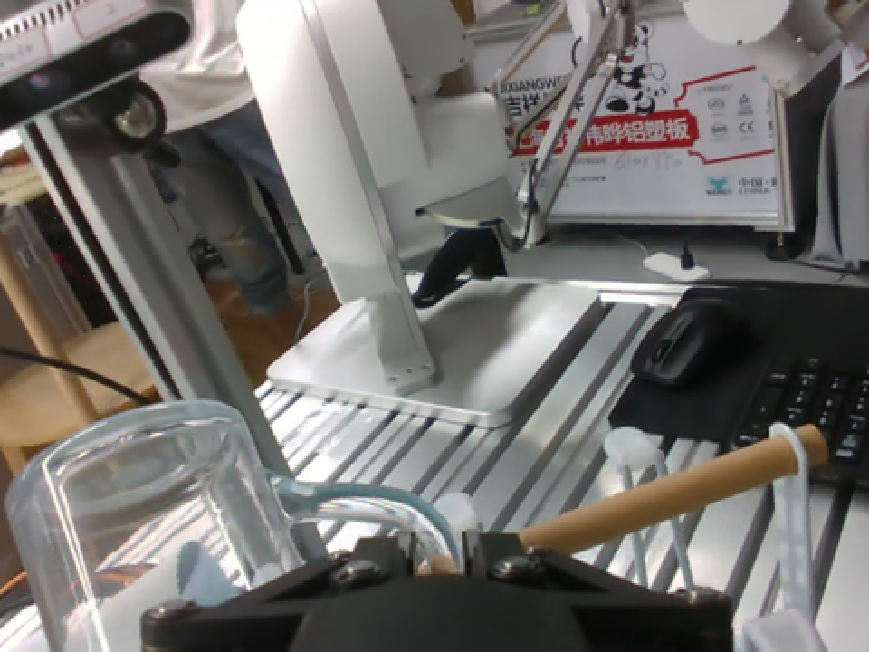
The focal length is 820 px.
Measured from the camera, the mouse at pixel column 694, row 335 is 24.9 in away.
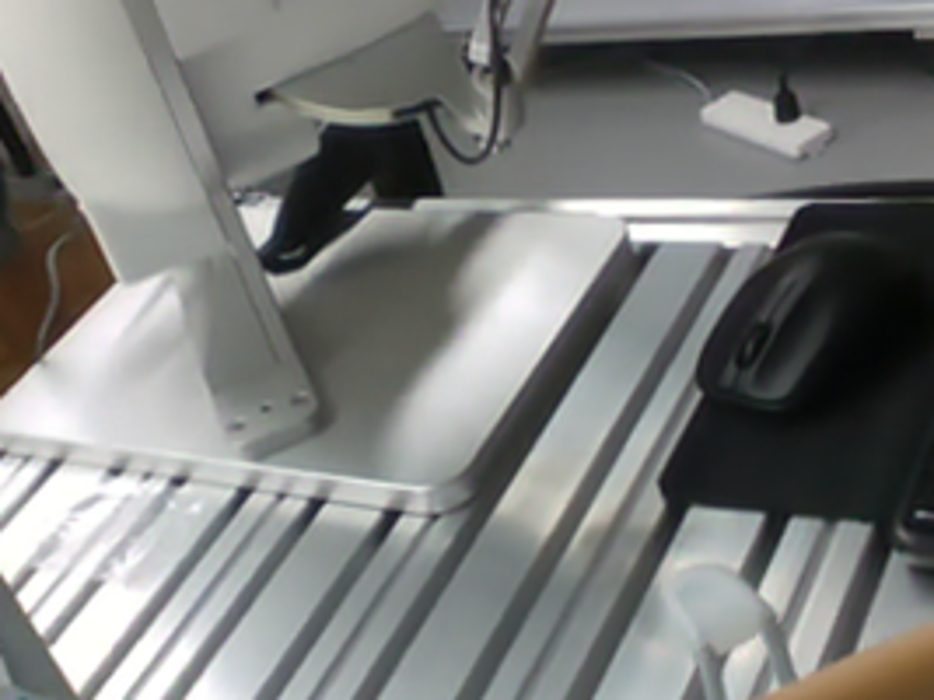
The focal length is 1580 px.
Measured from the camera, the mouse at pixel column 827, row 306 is 24.7 in away.
